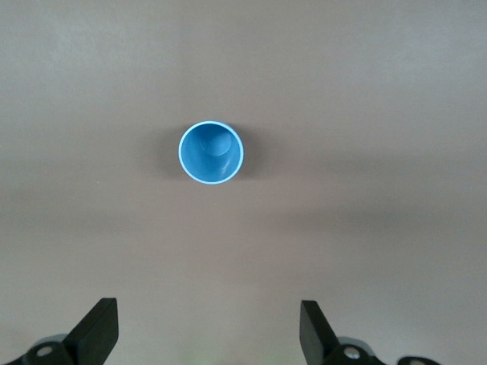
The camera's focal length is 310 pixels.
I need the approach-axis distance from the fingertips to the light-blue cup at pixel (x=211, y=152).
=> 0.326 metres from the fingertips.
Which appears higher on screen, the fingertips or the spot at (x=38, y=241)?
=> The spot at (x=38, y=241) is higher in the frame.
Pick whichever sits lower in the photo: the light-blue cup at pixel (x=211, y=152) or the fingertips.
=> In the photo, the fingertips appear lower than the light-blue cup at pixel (x=211, y=152).
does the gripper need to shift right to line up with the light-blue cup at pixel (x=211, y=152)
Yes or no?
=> no
